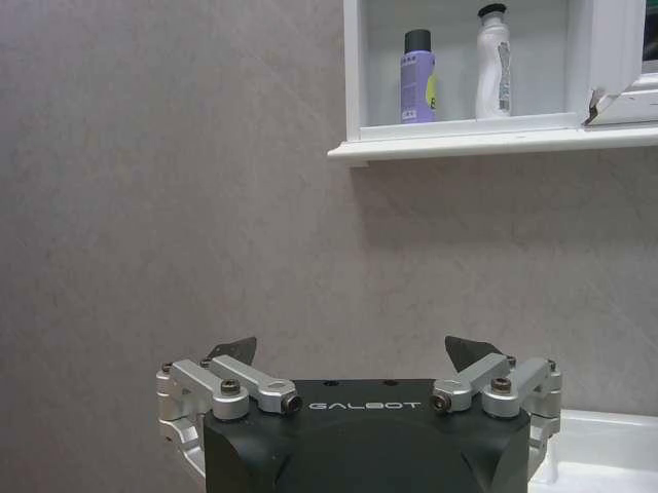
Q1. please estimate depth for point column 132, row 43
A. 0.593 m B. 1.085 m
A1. A. 0.593 m

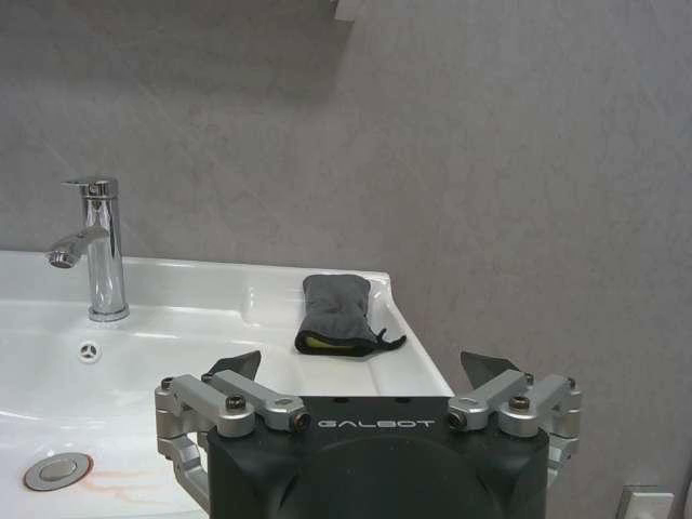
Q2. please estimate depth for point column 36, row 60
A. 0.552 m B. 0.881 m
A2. A. 0.552 m

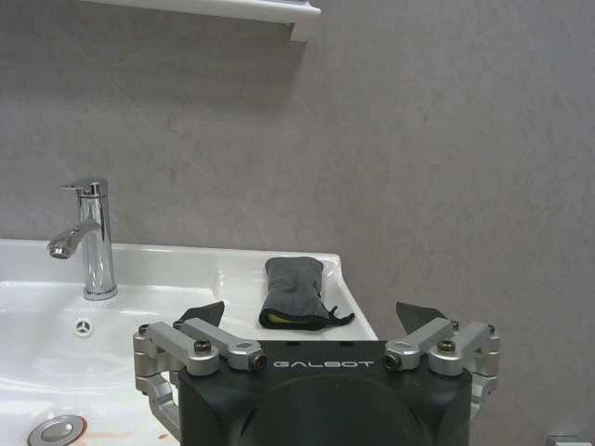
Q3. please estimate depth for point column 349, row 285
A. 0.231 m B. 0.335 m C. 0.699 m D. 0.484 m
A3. C. 0.699 m

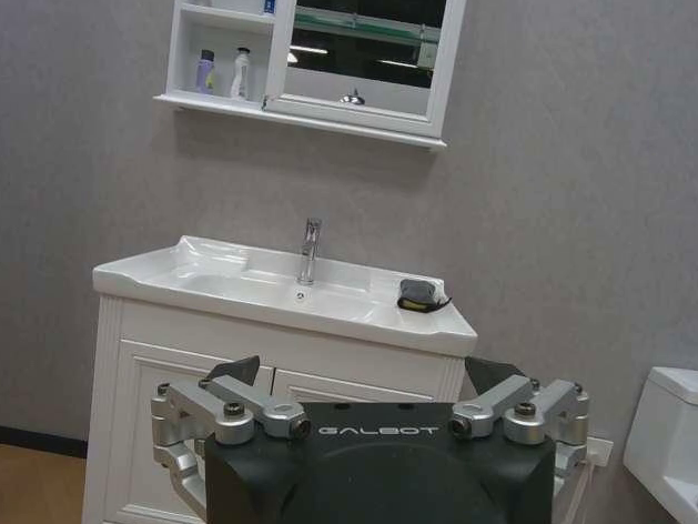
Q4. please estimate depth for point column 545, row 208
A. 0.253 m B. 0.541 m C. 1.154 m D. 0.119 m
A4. C. 1.154 m

